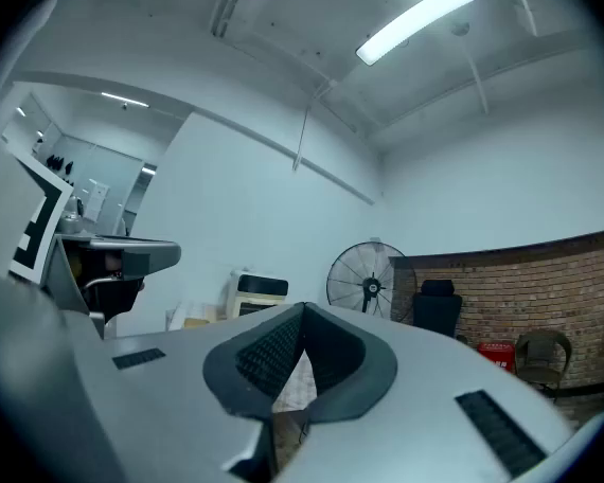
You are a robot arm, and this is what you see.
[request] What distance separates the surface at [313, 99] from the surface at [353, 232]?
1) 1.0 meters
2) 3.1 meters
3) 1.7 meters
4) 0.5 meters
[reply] 3)
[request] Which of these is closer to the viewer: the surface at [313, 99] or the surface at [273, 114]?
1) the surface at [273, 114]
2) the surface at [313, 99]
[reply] 1)
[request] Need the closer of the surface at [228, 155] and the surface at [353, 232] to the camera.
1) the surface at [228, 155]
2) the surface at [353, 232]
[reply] 1)
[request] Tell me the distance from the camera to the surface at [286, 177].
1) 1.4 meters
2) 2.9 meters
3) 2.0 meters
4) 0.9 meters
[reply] 1)
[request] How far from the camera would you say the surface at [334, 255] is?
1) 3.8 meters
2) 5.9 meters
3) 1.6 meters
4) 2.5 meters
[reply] 3)
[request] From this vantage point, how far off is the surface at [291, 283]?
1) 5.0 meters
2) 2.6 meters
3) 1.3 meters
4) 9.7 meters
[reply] 3)
